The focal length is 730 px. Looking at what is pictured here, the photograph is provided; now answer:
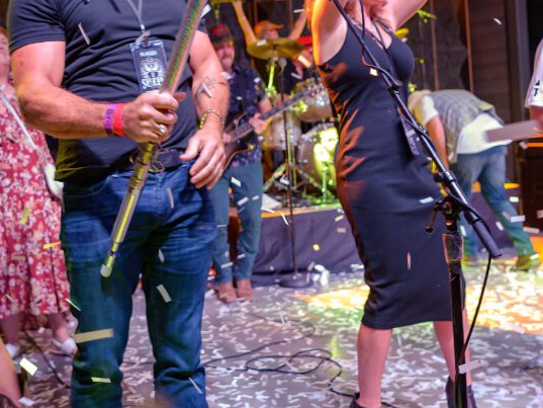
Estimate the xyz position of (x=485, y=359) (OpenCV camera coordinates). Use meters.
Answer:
(0.97, 0.71, 3.52)

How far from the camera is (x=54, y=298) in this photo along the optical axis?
3831 millimetres

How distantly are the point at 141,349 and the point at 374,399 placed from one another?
5.49 ft

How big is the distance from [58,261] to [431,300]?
7.23 feet

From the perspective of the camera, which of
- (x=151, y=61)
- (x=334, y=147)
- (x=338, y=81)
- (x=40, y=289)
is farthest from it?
(x=334, y=147)

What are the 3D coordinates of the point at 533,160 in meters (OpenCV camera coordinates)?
(2.72, -0.47, 7.90)

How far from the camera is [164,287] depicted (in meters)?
1.84

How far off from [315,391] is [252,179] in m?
2.21

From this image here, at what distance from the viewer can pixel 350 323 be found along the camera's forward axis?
4294 mm

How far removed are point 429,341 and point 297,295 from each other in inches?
57.3

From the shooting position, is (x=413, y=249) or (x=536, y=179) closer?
(x=413, y=249)

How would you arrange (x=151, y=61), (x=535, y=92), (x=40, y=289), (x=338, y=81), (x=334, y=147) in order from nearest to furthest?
(x=151, y=61), (x=338, y=81), (x=535, y=92), (x=40, y=289), (x=334, y=147)

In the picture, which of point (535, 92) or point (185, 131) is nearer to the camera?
point (185, 131)

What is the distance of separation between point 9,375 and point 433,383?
1764 millimetres

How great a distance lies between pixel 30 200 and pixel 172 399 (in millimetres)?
2238

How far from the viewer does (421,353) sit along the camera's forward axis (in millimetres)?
3622

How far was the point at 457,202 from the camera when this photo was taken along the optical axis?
1.76 m

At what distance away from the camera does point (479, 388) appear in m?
3.16

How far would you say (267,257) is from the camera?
5.61 metres

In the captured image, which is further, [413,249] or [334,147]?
[334,147]

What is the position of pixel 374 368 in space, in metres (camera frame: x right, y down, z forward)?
(0.33, 0.54, 2.49)

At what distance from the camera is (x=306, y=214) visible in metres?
5.77

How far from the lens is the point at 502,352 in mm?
3631
